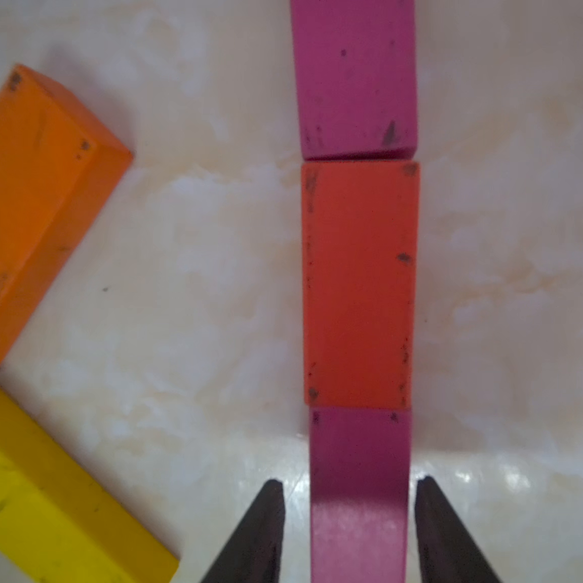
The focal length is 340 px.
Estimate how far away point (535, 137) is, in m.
0.092
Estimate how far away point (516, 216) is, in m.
0.096
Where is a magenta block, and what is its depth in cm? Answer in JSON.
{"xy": [352, 36], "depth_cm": 8.0}
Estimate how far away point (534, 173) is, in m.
0.094
